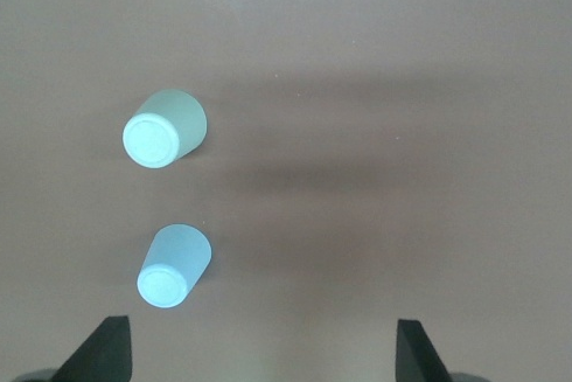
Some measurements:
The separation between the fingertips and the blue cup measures 0.358 m.
